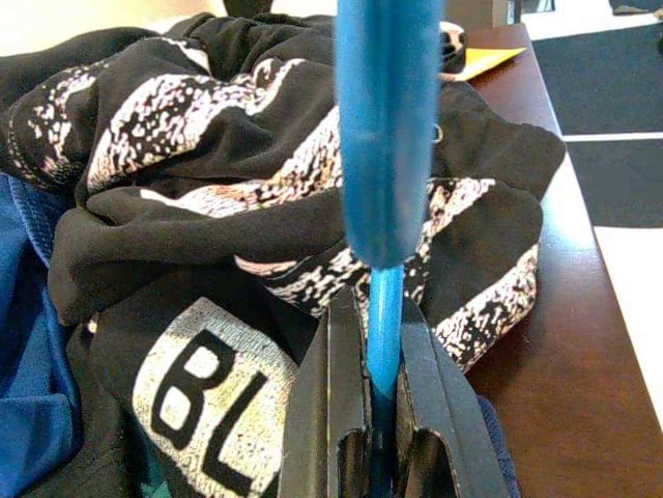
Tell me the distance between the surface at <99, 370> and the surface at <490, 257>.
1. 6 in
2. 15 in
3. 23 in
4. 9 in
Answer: 1. 6 in
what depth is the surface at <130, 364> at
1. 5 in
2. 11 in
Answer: 1. 5 in
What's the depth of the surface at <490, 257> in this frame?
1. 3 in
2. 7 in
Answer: 2. 7 in
